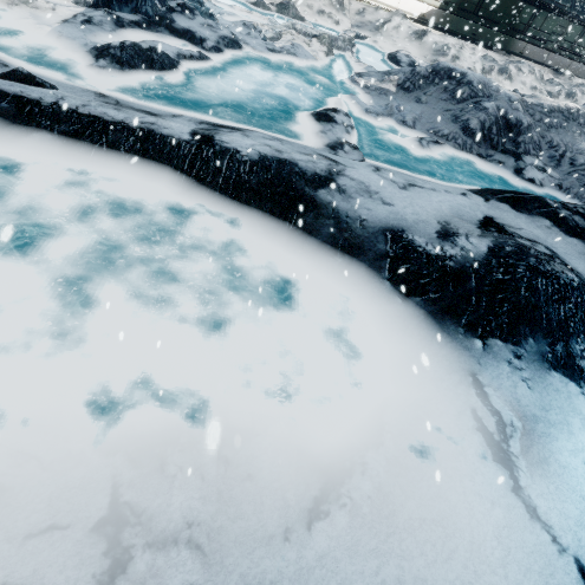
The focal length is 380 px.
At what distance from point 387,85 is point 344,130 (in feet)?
15.8

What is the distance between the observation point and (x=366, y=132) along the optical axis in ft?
35.0

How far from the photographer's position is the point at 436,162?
10.4 m

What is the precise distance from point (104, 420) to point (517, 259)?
6152 millimetres

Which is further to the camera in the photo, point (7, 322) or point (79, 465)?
point (7, 322)

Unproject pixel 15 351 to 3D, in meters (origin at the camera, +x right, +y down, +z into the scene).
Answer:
(-2.69, 0.58, 3.65)

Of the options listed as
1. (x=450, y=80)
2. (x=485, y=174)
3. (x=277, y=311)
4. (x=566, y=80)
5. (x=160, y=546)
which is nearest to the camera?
(x=160, y=546)

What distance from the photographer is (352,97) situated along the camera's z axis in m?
11.7

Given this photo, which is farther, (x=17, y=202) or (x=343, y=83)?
(x=343, y=83)

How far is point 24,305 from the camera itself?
4.02 meters

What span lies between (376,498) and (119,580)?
2.16 m

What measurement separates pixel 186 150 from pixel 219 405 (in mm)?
4427

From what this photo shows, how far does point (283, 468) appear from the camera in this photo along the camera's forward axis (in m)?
3.49

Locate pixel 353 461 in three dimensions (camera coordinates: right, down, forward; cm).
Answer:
(60, 166, 374)

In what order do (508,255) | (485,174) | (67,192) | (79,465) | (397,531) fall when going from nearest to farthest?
(79,465)
(397,531)
(67,192)
(508,255)
(485,174)

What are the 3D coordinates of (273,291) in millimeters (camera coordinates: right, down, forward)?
(-263, -16, 5204)

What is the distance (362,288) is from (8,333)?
4.28m

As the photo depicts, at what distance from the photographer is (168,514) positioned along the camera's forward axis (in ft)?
9.64

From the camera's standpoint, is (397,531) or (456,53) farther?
(456,53)

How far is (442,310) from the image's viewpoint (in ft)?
18.0

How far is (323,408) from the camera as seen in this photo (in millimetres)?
4132

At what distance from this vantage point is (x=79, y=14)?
9532mm

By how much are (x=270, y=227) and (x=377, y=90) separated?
31.2ft
